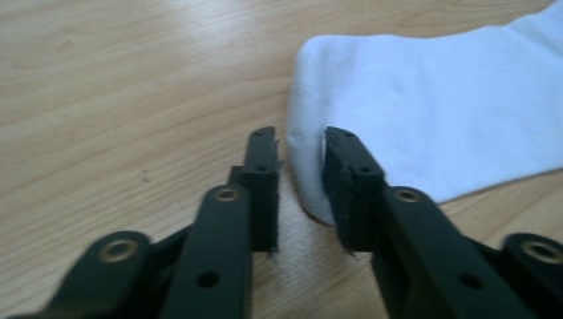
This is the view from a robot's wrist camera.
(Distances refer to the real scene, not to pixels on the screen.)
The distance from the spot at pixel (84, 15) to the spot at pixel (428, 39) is 0.186 m.
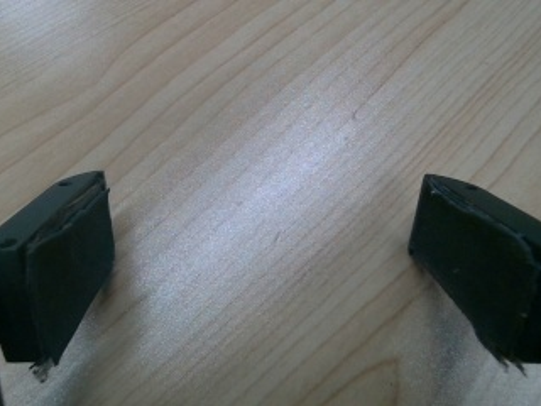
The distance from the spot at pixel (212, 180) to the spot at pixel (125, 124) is 0.035 m.
